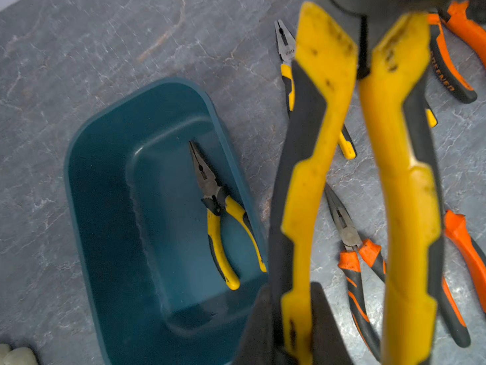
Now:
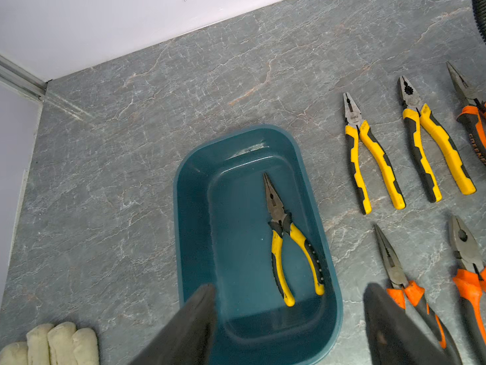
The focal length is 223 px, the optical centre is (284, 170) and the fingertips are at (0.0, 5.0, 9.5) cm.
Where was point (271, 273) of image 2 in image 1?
[210, 256]
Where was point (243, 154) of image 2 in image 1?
[159, 122]
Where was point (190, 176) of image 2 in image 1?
[90, 158]
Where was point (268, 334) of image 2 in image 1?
[215, 321]
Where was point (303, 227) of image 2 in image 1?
[240, 198]
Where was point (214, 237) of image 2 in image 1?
[142, 226]
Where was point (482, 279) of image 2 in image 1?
[443, 226]
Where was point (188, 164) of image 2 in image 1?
[82, 143]
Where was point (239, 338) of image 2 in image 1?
[185, 331]
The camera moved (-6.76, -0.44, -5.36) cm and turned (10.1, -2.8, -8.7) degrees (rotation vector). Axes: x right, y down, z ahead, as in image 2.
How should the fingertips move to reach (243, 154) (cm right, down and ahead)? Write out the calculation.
Same point in image 1: (159, 122)
Lens distortion: small
With the camera's turn undone = (159, 122) rotated by (-10.1, 2.8, 8.7) degrees = (181, 146)
Shift in x = 181 - 243 = -62 px
Pixels from centre = 181 - 284 = -103 px
Depth = (focal length * move right - pixels from centre * move ahead) / shift = (223 * (-6.76) - (-103) * (-5.36)) / (-62) = (-1507.48 - 552.08) / (-62) = -2059.56 / (-62) = 33.2 cm
Right of the camera: about -6.1 cm
Down from the camera: about -2.2 cm
From the fingertips = (right, down, depth) - fingertips = (-6.1, -2.2, 33.2) - (0.0, 5.0, 9.5) = (-6.1, -7.2, 23.7) cm
If I closed now, would that point be between the fingertips? no
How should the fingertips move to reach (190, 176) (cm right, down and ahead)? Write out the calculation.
Same point in image 1: (90, 158)
Lens distortion: small
With the camera's turn undone = (90, 158) rotated by (-10.1, 2.8, 8.7) degrees = (110, 170)
Shift in x = 110 - 190 = -80 px
Pixels from centre = 110 - 284 = -174 px
Depth = (focal length * move right - pixels from centre * move ahead) / shift = (223 * (-6.76) - (-174) * (-5.36)) / (-80) = (-1507.48 - 932.64) / (-80) = -2440.12 / (-80) = 30.5 cm
Right of the camera = (x - centre x) * depth / focal length = (190 - 284) * 30.5 / 223 = -12.9 cm
Down from the camera = (y - centre y) * depth / focal length = (176 - 170) * 30.5 / 223 = 0.8 cm
From the fingertips = (right, down, depth) - fingertips = (-12.9, 0.8, 30.5) - (0.0, 5.0, 9.5) = (-12.9, -4.2, 21.0) cm
If I closed now, would that point be between the fingertips? no
